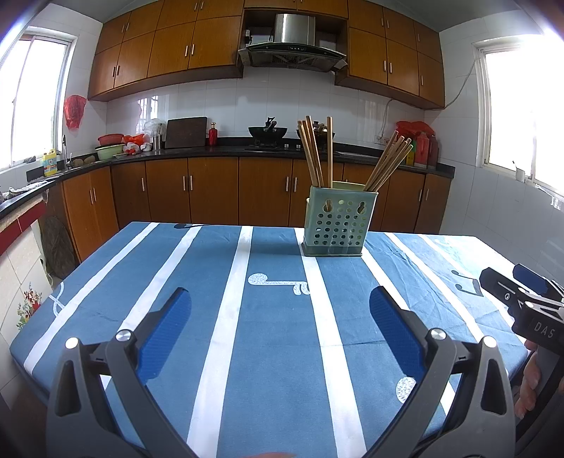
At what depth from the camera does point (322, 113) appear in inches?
73.19

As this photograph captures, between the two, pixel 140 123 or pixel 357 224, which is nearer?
pixel 357 224

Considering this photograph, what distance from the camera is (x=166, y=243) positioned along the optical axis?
0.435 metres

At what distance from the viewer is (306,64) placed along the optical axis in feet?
5.040

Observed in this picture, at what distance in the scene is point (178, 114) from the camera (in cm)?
176.8

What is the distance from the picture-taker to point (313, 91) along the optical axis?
176.6cm

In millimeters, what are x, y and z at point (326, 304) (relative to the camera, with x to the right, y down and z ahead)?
(68, 112, 306)

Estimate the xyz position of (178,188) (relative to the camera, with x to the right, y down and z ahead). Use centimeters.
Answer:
(-78.0, -31.6, 149.6)

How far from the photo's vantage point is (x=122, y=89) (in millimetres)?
1332

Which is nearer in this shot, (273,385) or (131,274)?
(273,385)

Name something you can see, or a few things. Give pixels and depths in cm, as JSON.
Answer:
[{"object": "pale green perforated utensil holder", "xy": [335, 222], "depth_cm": 41.1}]

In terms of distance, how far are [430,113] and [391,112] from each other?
0.504 meters

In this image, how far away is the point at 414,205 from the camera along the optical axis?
1659 millimetres

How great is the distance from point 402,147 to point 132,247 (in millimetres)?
588

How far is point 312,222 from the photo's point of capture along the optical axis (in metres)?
0.410

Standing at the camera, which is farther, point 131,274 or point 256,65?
point 256,65

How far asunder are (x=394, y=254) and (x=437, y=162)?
6.664 ft

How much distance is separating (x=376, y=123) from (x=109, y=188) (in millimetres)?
2624
